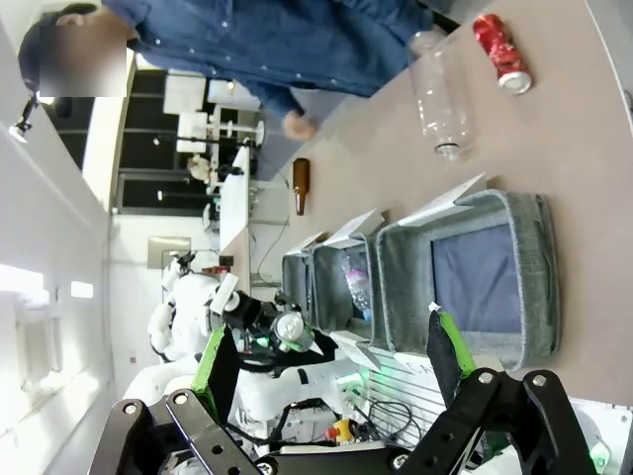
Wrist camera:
(1) Give me the range from the camera to the point at [375, 50]. [centimeters]
Solution: 67.6 cm
(2) Estimate how far from the lens the point at [333, 34] is. [centimeters]
Solution: 63.0 cm
(3) Of the point at [435, 247] and the point at [302, 385], which sits deeper in the scene?
Solution: the point at [302, 385]
(4) Distance of the point at [435, 247] relative to the point at [339, 432] (centimeters)?
Solution: 75.9 cm
(5) Looking at this photo, what's the depth of the point at [339, 432] (centimeters)?
Solution: 103.9 cm
(6) Where along the depth axis is the point at [477, 290], counting from the camera (centimeters)?
Solution: 48.7 cm
